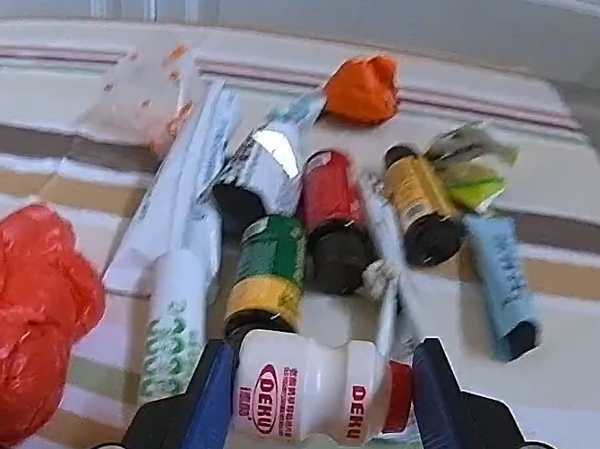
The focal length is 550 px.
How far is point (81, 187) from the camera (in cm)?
24.4
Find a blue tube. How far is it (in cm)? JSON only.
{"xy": [490, 232], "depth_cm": 22.8}
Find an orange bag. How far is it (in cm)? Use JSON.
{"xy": [17, 292], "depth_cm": 13.3}
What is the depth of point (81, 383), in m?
0.155
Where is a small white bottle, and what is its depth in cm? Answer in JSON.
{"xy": [295, 385], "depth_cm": 11.2}
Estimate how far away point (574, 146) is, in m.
0.331
